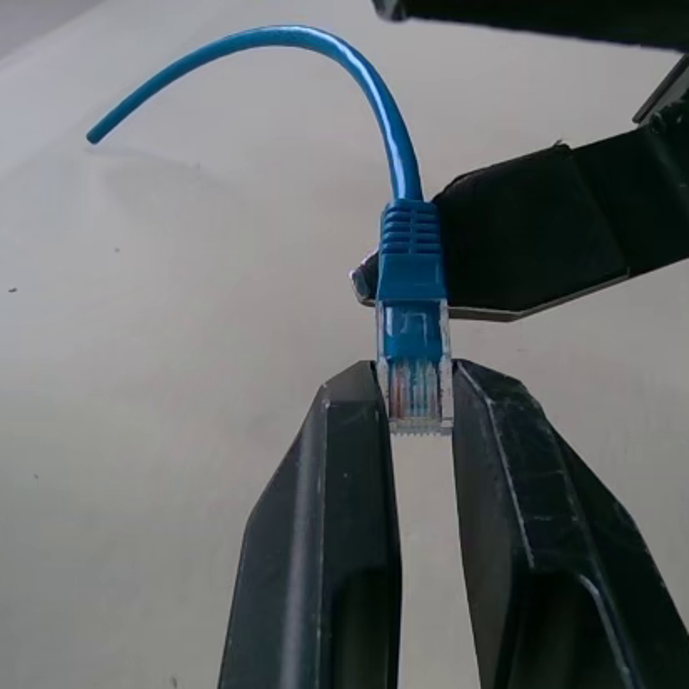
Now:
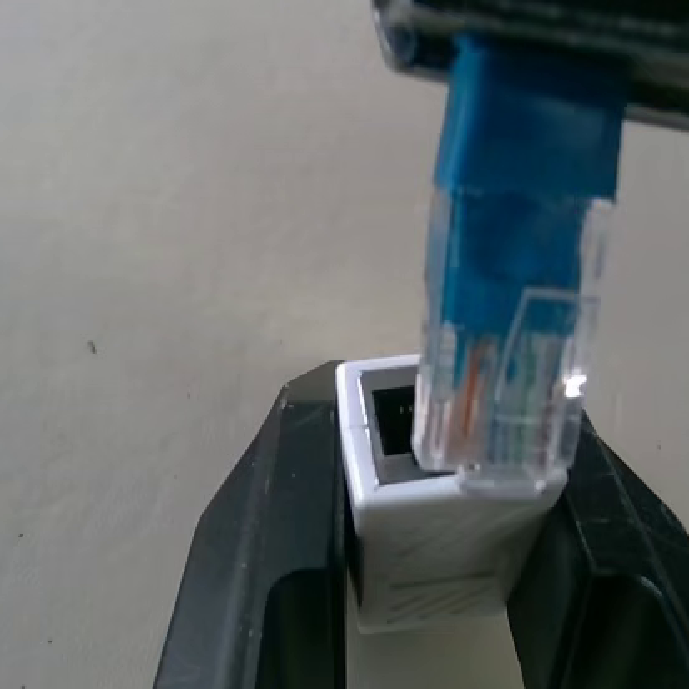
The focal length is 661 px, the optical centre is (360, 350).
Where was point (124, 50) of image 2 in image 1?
[175, 458]
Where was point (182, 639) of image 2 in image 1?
on the gripper
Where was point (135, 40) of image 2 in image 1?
[183, 449]
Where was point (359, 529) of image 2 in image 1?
on the gripper
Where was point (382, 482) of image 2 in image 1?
out of view
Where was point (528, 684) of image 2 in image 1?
on the gripper
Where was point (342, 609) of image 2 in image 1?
on the gripper
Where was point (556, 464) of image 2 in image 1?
on the gripper
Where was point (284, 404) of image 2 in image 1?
on the gripper
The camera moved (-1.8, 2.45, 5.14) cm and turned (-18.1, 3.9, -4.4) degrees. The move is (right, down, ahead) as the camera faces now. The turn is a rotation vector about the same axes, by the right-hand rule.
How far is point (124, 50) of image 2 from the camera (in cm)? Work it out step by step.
In image 1: (175, 458)
Lens distortion: small
With the camera's turn undone = (175, 458) rotated by (18.1, -3.9, 4.4) degrees = (125, 231)
Parallax in y = 231 - 50 = 181 px
Pixels from centre = 231 - 350 = -119 px
Depth = (focal length · move down - pixels from centre · move ahead) / parallax = (661 · 2.45 - (-119) · 5.14) / 181 = (1619.45 - (-611.66)) / 181 = 2231.11 / 181 = 12.3 cm
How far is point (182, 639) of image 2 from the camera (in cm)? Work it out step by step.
In image 1: it moves with the camera, so can't triangulate
Estimated depth ≈ 5.7 cm
